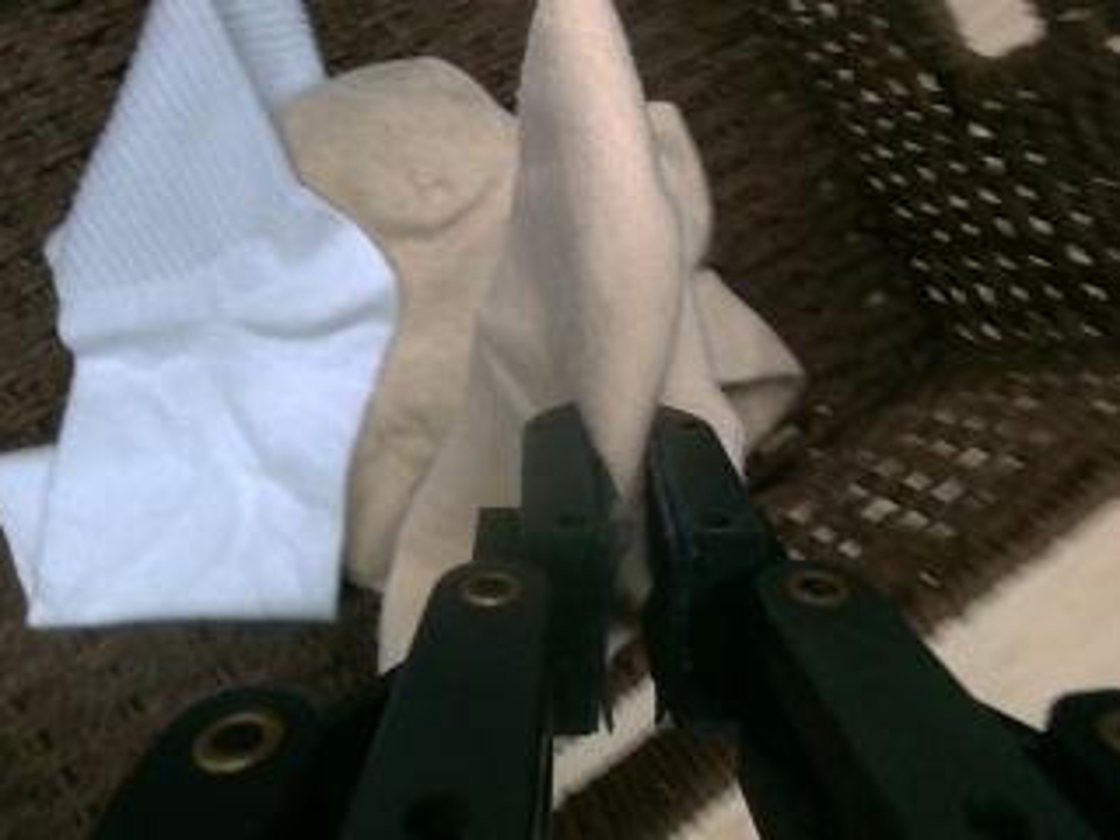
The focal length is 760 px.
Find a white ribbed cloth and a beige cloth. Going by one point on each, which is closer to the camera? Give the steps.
White ribbed cloth: at (169, 516), depth ≈ 20.7 cm
Beige cloth: at (614, 330), depth ≈ 10.0 cm
Comparison: 10.0 < 20.7
Answer: beige cloth
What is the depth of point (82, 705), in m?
0.215
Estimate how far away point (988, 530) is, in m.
0.167
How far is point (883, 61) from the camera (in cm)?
22.6
